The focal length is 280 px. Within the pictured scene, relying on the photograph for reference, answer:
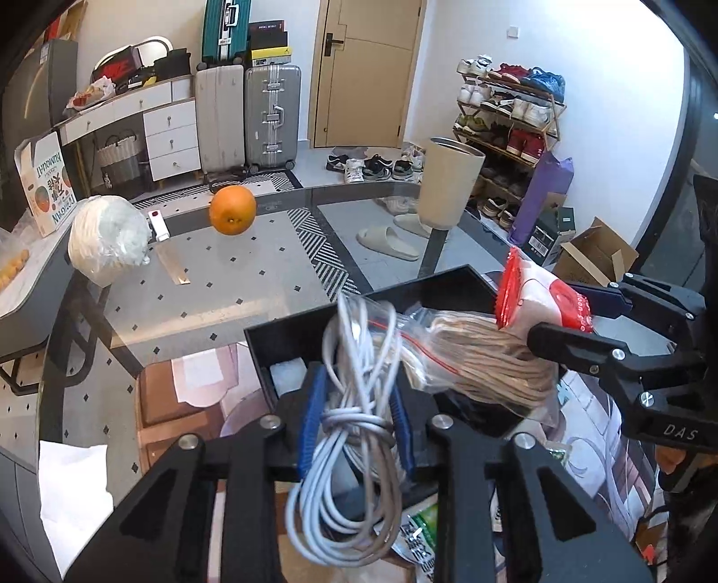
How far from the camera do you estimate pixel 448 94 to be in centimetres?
171.1

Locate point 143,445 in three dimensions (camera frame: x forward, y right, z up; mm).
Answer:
(138, -162, -112)

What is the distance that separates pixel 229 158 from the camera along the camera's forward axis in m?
1.465

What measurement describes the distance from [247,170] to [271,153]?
0.192m

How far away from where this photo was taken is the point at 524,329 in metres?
0.119

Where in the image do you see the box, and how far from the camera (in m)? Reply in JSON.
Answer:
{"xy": [314, 337], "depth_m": 0.172}

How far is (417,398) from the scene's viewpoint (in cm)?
9.2

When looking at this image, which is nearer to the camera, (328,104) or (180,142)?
(180,142)

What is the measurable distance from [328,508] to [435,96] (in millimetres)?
2628

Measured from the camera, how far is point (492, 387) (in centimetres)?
13.9

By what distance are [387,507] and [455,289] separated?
0.177 metres

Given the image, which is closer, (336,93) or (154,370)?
(154,370)

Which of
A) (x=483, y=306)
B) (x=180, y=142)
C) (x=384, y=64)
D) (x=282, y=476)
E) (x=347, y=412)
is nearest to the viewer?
(x=282, y=476)

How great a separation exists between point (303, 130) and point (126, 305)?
2.244 m

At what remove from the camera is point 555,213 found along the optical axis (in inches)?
43.03

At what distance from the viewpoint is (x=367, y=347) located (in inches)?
4.97

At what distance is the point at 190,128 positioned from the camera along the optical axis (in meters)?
1.201

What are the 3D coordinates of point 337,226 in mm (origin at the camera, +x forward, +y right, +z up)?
(377, -29, 100)
